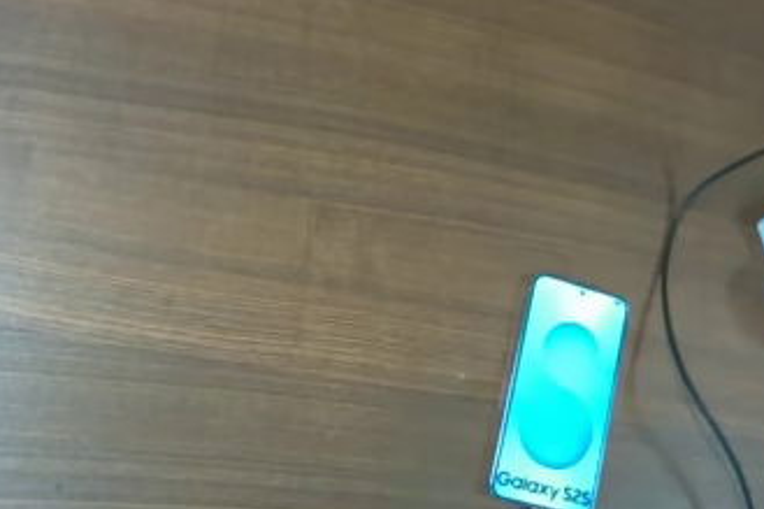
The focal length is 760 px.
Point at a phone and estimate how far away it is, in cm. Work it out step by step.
Pixel: (567, 354)
Edge pixels: (539, 508), (583, 287)
Size in the image = √((583 - 539)² + (508 - 287)²) = 225 px
Real size ≈ 14.5 cm
Depth = focal length × real size / size in the image = 760 × 14.5 / 225 = 49.0 cm
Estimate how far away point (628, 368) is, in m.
0.51
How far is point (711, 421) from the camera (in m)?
0.52
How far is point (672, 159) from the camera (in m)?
0.54
